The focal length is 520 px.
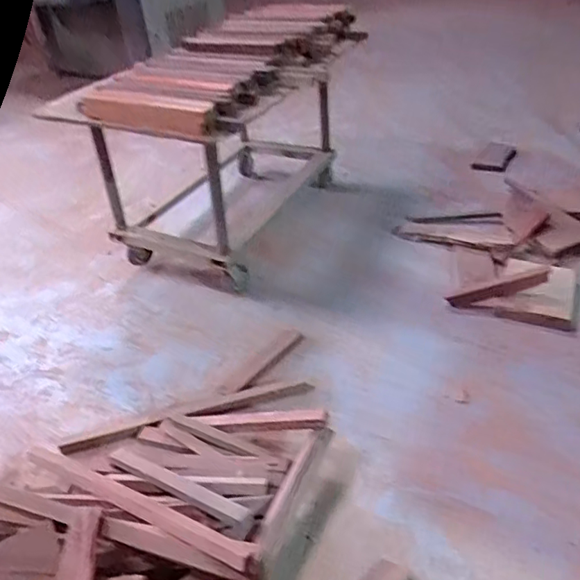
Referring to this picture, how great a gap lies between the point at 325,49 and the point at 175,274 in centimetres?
107.0

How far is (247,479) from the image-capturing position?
1290 millimetres

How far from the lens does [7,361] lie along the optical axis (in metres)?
1.833

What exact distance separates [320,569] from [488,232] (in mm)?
1457

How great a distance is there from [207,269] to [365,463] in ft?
3.011

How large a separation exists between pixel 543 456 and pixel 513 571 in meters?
0.348

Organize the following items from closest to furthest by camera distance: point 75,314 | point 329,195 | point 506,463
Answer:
1. point 506,463
2. point 75,314
3. point 329,195

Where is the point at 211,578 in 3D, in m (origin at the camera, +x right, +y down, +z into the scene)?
(-0.163, 0.596, 1.075)

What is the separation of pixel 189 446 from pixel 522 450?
0.916 m

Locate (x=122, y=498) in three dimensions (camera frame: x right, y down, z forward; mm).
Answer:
(-400, 498, 1245)

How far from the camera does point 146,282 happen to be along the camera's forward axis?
203.9 centimetres

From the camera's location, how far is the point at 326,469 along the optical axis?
1.403m

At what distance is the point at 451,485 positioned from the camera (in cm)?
134.9

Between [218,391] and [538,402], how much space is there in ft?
3.191

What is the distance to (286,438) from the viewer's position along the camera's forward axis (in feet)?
4.886

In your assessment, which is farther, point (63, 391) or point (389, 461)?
point (63, 391)

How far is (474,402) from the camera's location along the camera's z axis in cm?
157.4

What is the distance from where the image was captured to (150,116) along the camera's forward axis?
1.527 meters

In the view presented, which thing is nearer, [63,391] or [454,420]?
[454,420]

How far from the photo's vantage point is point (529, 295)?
1.804 metres

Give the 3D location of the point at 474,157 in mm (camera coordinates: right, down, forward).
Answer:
(924, -666, 2614)

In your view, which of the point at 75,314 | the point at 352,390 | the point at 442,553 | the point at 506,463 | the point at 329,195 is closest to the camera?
the point at 442,553

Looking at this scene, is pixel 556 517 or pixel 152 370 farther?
pixel 152 370
